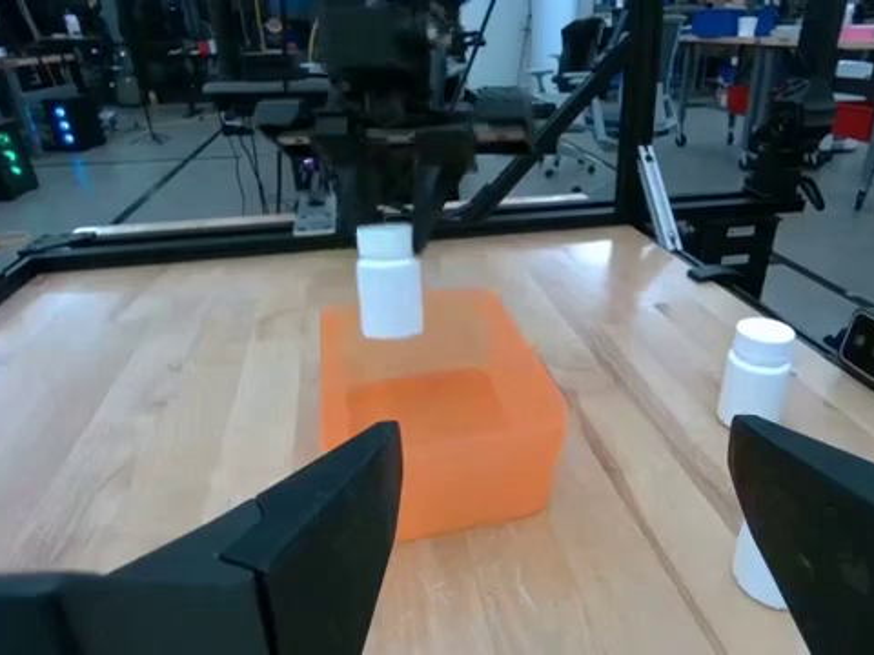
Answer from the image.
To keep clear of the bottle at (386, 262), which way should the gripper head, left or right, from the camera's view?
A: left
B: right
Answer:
B
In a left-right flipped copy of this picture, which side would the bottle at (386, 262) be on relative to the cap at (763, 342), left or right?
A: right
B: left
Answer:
A
